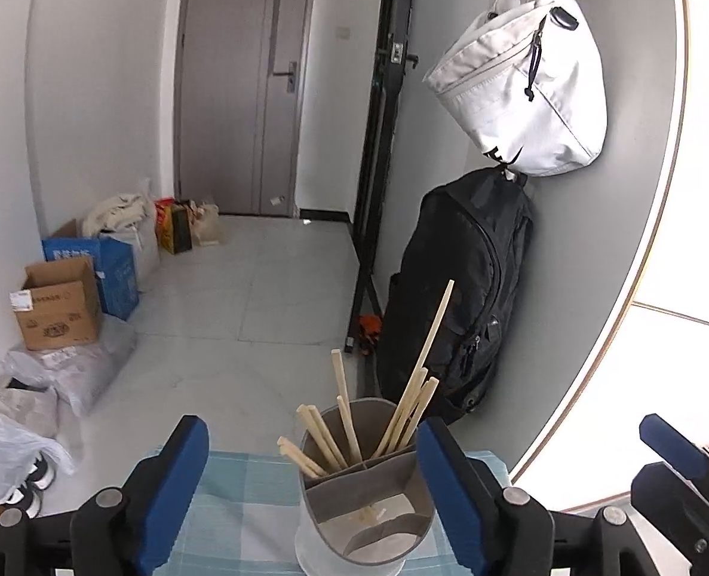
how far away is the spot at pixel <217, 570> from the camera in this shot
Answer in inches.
10.3
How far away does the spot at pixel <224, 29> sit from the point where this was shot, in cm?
183.0
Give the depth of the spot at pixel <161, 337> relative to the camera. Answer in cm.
118.1
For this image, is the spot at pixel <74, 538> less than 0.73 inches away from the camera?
No
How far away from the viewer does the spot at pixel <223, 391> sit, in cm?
102.3
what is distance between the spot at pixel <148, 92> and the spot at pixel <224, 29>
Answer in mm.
645
